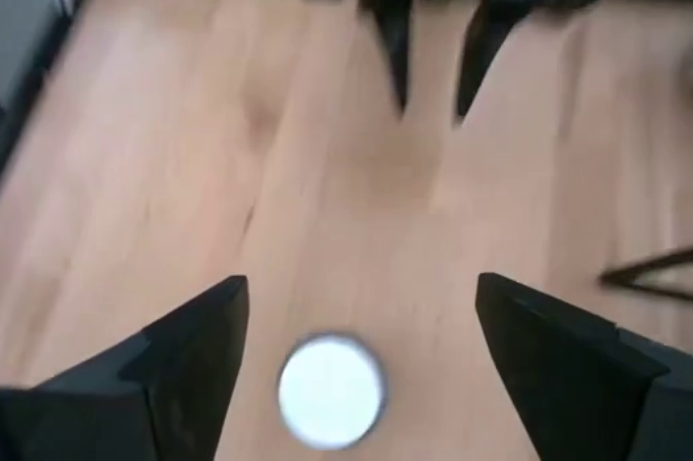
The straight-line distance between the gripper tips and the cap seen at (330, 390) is 11 cm.
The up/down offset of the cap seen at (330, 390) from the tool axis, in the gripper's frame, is 9 cm down.
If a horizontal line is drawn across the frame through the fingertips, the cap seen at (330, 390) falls below it.
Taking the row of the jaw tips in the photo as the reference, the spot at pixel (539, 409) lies below it.
